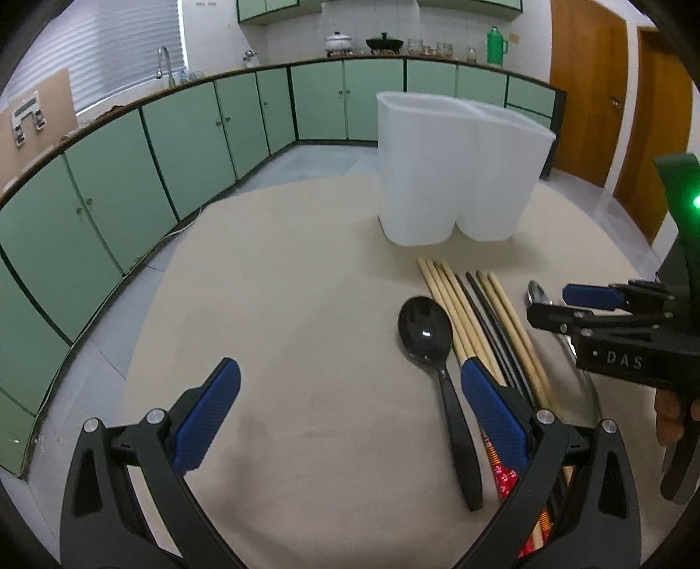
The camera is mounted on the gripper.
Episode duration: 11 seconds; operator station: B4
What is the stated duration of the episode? The stated duration of the episode is 11 seconds.
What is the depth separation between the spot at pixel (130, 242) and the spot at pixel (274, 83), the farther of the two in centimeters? 58.6 cm
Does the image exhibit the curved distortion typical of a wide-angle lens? Yes, straight edges such as the counter appear noticeably curved.
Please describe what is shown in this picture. The picture shows a kitchen with green cabinets, in which a gripper with blue pads is positioned over a beige table holding a white two-compartment container, chopsticks, a black spoon and a metal spoon, while another gripper device is visible at the right.
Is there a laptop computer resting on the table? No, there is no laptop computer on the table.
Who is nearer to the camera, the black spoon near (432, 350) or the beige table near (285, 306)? the black spoon
